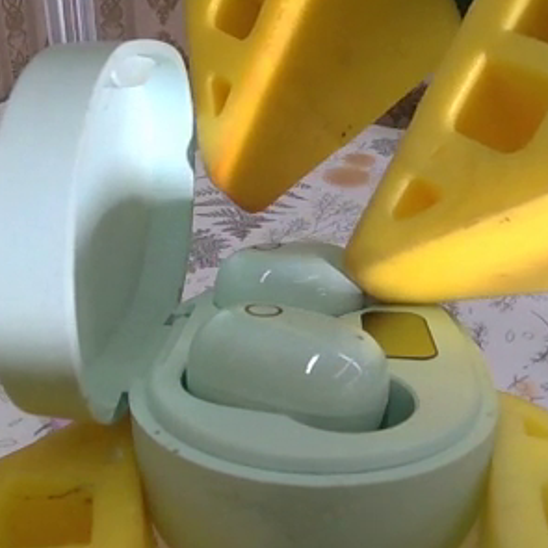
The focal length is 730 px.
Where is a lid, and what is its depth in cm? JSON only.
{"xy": [60, 138], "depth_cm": 6.1}
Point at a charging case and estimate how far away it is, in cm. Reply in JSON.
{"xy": [290, 511], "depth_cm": 6.1}
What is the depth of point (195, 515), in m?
0.07
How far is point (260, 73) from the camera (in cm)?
10.9
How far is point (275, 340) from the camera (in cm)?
7.2
